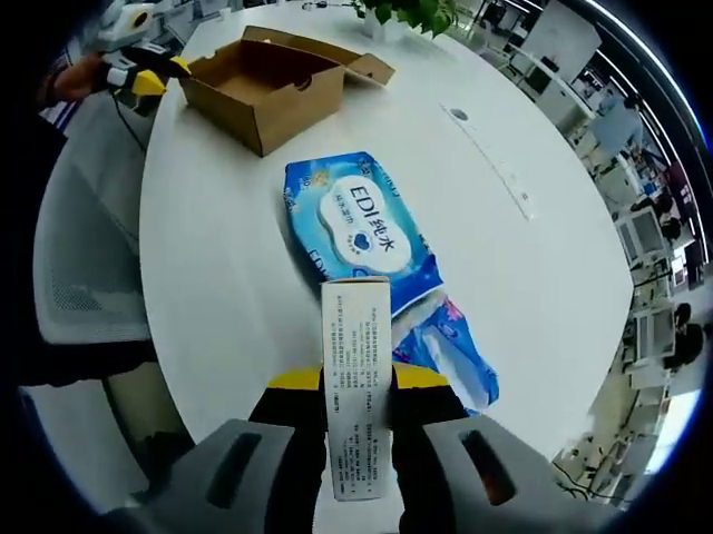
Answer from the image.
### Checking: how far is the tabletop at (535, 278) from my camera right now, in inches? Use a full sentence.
Measured from the camera, the tabletop at (535, 278) is 11.3 in away.

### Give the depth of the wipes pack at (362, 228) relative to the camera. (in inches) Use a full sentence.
The range from the camera to the wipes pack at (362, 228) is 8.5 in.

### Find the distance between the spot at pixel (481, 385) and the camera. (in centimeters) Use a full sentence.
In this image, the depth of the spot at pixel (481, 385) is roughly 17.4 cm.

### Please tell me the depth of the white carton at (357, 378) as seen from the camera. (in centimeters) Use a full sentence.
The white carton at (357, 378) sits 8.6 cm from the camera.

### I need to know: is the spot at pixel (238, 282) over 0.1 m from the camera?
Yes

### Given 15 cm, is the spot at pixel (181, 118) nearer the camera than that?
No

